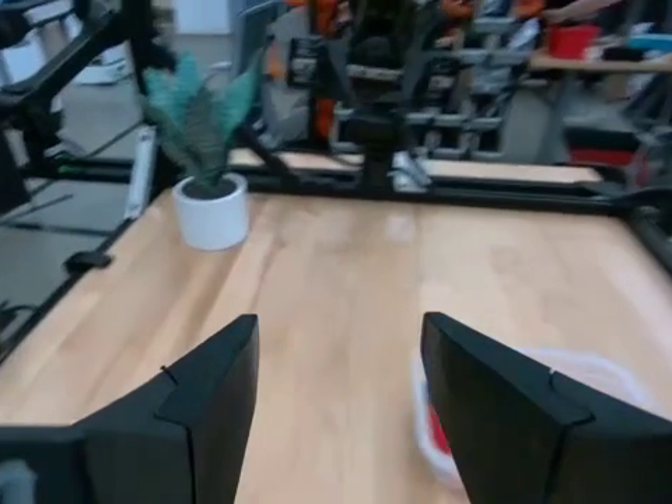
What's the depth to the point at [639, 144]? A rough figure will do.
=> 265 cm
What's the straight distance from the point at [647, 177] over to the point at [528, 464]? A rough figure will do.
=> 308 cm
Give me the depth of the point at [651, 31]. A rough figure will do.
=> 264 cm
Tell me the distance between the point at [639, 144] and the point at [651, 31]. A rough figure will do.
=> 62 cm
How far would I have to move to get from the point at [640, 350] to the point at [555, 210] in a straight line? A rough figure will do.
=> 29 cm
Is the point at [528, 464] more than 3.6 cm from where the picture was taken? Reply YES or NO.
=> YES
